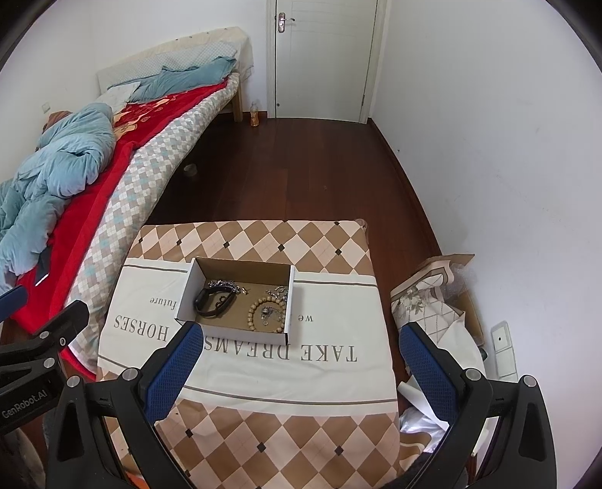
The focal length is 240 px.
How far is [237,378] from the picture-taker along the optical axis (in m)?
0.33

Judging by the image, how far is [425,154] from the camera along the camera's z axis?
110.3 cm

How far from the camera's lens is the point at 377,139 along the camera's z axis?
182.2 cm

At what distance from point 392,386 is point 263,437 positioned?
0.754ft

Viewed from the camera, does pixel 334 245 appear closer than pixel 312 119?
Yes

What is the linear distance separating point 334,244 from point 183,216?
984 mm

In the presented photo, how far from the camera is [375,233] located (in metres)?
1.15

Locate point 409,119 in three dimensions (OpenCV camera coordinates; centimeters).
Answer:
(68.4, -80.5, 123.5)

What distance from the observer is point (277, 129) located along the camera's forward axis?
71.93 inches

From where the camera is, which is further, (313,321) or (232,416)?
(313,321)

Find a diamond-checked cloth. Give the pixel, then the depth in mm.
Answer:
(264, 436), 272 mm

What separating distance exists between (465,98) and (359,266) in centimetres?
91.3

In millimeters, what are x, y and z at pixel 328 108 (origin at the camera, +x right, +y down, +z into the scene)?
(251, -1268, 1933)

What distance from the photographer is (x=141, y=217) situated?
23.50 inches

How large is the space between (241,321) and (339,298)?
0.18 meters

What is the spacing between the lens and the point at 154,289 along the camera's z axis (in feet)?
1.38

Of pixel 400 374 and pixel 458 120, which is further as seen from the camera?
pixel 458 120

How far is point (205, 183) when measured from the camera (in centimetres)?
134.3

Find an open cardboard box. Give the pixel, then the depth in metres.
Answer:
(241, 298), 0.421 metres
